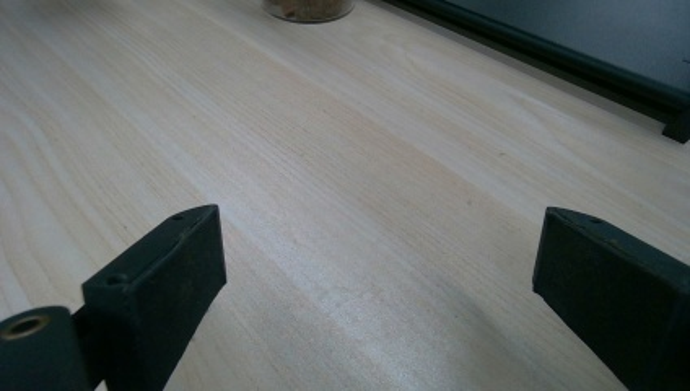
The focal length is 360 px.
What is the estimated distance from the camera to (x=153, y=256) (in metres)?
0.066

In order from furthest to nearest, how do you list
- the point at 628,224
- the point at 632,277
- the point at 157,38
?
the point at 157,38 → the point at 628,224 → the point at 632,277

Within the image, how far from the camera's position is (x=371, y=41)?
8.33 inches

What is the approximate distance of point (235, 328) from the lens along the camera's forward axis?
4.24 inches

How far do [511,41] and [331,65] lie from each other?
104 mm

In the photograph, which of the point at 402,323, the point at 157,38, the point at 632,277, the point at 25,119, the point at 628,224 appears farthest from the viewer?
the point at 157,38

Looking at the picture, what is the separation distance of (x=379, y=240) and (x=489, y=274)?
3.9 centimetres

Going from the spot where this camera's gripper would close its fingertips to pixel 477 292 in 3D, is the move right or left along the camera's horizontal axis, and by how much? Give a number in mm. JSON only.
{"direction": "right", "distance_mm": 36}

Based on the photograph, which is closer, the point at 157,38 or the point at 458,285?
the point at 458,285

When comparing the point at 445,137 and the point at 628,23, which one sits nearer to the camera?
the point at 445,137

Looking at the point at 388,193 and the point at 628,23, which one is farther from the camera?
the point at 628,23

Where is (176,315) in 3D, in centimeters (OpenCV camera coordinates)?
(-3.3, 2.4, 7.0)

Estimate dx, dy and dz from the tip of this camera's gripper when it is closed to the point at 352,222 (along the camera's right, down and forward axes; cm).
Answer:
(-0.6, 0.3, 2.1)

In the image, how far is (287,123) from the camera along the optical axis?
0.540 ft

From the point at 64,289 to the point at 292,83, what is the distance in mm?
129

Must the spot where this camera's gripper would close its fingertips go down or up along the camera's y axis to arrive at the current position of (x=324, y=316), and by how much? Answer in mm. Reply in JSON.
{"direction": "down", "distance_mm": 32}

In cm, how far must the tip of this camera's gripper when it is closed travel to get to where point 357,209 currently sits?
2.4

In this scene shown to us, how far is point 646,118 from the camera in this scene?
0.589 ft

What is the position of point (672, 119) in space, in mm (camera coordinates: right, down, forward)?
(163, -38, 175)

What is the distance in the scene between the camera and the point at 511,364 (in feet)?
0.344

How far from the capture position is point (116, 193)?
0.136 meters

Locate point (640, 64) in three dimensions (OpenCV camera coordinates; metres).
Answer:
(0.162, -0.072, 0.193)

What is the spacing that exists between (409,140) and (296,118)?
5.3 centimetres

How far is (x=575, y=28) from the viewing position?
21.7cm

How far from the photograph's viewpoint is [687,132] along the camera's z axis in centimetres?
16.6

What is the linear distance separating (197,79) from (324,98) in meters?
0.067
